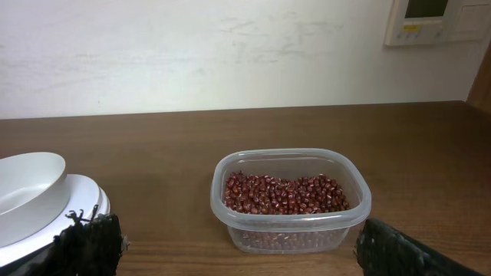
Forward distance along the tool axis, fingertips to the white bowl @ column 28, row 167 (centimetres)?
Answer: 19.4
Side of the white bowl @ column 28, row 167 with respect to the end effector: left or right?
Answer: left
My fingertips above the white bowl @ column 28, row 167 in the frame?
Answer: no
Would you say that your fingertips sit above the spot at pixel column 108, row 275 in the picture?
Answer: yes
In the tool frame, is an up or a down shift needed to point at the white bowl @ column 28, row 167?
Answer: down
